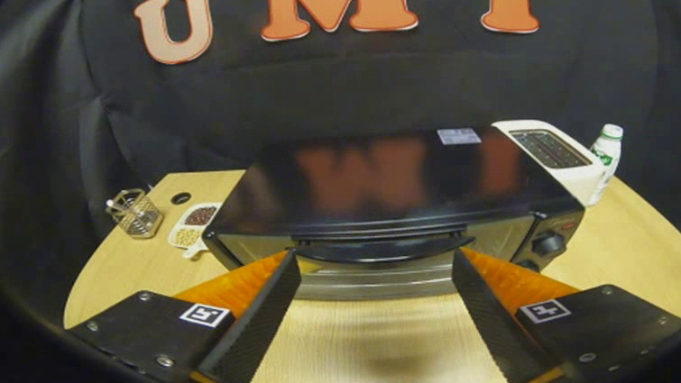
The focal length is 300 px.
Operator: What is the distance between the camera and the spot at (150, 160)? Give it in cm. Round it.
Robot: approx. 88 centimeters
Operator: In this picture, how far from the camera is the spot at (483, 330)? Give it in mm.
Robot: approx. 101 millimeters
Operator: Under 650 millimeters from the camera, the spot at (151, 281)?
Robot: yes
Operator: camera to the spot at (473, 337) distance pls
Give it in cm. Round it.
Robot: approx. 30 centimeters
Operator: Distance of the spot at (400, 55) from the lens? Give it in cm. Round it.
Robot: approx. 60 centimeters
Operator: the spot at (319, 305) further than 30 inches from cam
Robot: no
